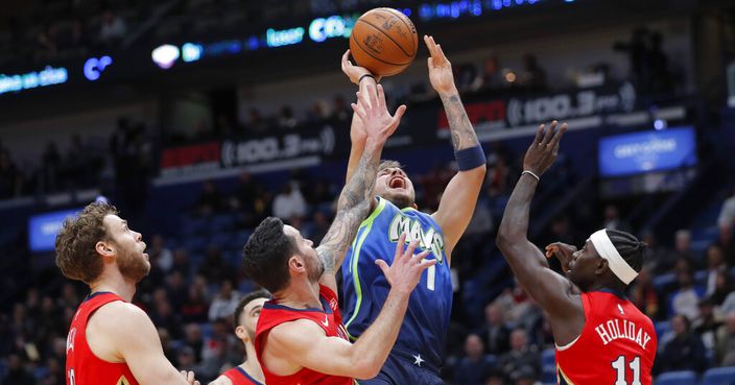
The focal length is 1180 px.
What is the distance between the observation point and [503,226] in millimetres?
5844

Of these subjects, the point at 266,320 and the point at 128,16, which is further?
the point at 128,16

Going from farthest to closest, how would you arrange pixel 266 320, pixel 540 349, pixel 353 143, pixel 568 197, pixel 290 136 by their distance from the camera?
1. pixel 290 136
2. pixel 568 197
3. pixel 540 349
4. pixel 353 143
5. pixel 266 320

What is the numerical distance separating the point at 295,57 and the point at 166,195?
3742mm

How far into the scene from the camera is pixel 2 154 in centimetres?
2538

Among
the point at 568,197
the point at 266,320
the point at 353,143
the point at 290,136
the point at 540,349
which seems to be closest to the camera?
the point at 266,320

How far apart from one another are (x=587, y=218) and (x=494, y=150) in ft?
6.17

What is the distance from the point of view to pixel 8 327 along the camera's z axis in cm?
1928

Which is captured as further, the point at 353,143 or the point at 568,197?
the point at 568,197

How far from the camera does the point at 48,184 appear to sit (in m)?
24.6

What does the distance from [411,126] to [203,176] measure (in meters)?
4.69

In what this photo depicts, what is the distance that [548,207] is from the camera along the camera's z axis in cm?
1819

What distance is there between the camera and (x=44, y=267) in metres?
23.1

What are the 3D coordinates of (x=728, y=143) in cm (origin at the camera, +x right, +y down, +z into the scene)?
(568, -77, 1855)

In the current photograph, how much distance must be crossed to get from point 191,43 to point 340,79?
3835 mm

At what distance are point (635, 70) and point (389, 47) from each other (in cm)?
1406

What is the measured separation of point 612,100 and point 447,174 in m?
3.12

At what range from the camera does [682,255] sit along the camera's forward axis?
1388 cm

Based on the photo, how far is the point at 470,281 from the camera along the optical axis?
16.6 metres

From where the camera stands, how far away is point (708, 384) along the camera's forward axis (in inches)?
433

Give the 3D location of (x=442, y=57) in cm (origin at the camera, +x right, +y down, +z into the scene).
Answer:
(38, -69, 601)

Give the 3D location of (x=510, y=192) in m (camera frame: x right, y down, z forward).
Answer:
(2.11, 0.00, 17.39)
